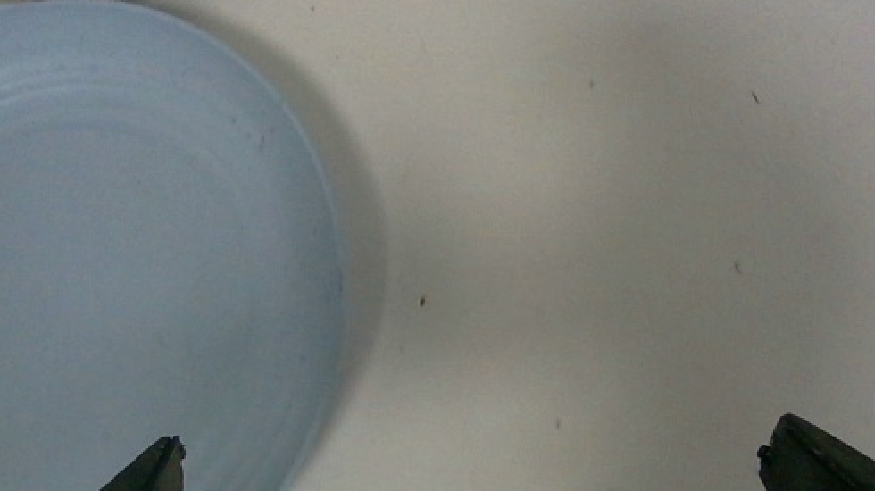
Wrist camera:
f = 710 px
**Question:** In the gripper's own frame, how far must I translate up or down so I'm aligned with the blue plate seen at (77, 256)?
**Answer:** down: 5.1 centimetres

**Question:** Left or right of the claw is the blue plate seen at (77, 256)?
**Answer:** left

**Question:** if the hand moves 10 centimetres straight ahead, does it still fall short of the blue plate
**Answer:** yes

